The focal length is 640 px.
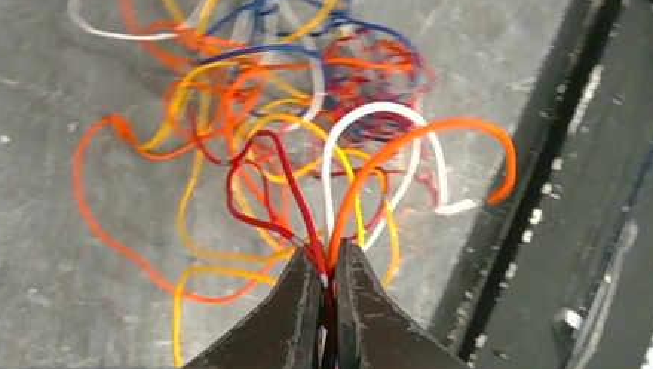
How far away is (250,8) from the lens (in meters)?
0.29

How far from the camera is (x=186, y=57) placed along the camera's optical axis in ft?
0.93

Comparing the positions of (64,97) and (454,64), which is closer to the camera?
(64,97)

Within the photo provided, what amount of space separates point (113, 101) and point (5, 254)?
77 millimetres

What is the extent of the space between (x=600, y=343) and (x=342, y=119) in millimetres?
209

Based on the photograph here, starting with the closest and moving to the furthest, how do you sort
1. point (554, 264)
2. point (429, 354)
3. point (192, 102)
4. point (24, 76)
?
point (429, 354), point (24, 76), point (192, 102), point (554, 264)

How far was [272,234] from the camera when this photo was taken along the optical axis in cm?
30.3

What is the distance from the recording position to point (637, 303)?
37.8 centimetres

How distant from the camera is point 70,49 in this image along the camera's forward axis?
0.880 feet

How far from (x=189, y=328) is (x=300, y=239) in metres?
0.07

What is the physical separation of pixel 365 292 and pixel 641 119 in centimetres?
32.3

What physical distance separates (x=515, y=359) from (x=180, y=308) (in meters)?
0.19

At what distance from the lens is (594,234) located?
0.37 meters

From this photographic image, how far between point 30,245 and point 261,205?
3.93 inches

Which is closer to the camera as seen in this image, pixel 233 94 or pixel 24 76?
pixel 24 76

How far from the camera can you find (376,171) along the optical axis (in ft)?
1.04

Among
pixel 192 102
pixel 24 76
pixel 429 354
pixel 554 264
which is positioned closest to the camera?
pixel 429 354

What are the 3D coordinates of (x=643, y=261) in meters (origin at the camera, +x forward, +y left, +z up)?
(0.379, -0.190, -0.046)

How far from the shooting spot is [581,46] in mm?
365

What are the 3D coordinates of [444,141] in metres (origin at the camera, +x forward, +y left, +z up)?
(0.332, -0.061, 0.023)

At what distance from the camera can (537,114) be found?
0.35m

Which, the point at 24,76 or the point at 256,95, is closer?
the point at 24,76

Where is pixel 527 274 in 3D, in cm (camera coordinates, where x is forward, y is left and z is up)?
(35.5, -11.2, -5.0)
